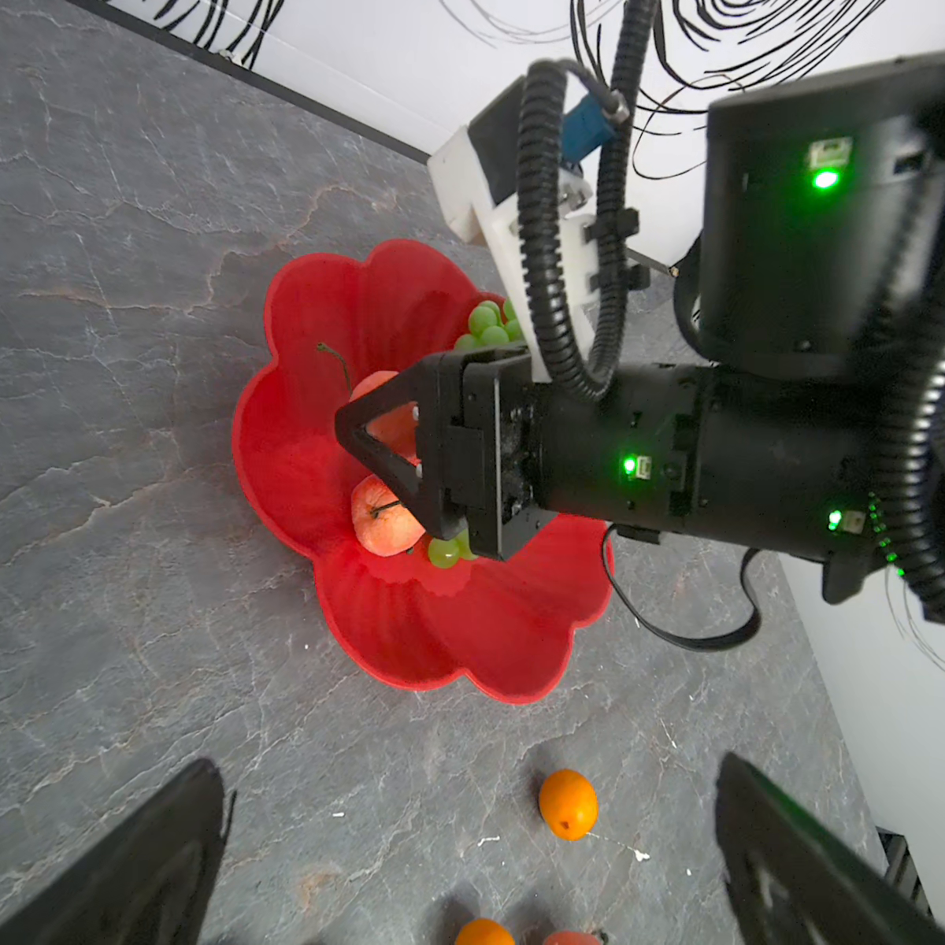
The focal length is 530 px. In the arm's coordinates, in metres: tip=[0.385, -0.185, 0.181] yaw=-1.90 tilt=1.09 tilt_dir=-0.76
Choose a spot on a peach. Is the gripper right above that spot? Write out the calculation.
Peach: at (379, 520)
Where the gripper would land: (204, 770)
Error right in the picture ≈ 0.050 m
Error up in the picture ≈ 0.105 m
Picture right, in the arm's axes = (cos(yaw), sin(yaw)) = (cos(-1.90), sin(-1.90)) = (-0.323, -0.946)
Picture up, in the arm's axes = (-sin(yaw), cos(yaw)) = (0.946, -0.323)
Move = error right * picture right + error up * picture up = 0.050 * (-0.323, -0.946) + 0.105 * (0.946, -0.323) = (0.083, -0.081) m
Target = tip + move = (0.385, -0.185) + (0.083, -0.081) = (0.468, -0.266) m
Distance to move = sqrt(0.083^2 + (-0.081)^2) = 0.116 m
Lined up (within 0.02 m)? 0.116 >= 0.02, so no
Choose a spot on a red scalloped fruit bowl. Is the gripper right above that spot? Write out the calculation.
Red scalloped fruit bowl: at (457, 638)
Where the gripper would land: (204, 770)
Error right in the picture ≈ 0.110 m
Error up in the picture ≈ 0.060 m
Picture right, in the arm's axes = (cos(yaw), sin(yaw)) = (cos(-1.90), sin(-1.90)) = (-0.323, -0.946)
Picture up, in the arm's axes = (-sin(yaw), cos(yaw)) = (0.946, -0.323)
Move = error right * picture right + error up * picture up = 0.110 * (-0.323, -0.946) + 0.060 * (0.946, -0.323) = (0.021, -0.123) m
Target = tip + move = (0.385, -0.185) + (0.021, -0.123) = (0.406, -0.308) m
Distance to move = sqrt(0.021^2 + (-0.123)^2) = 0.125 m
Lined up (within 0.02 m)? 0.125 >= 0.02, so no
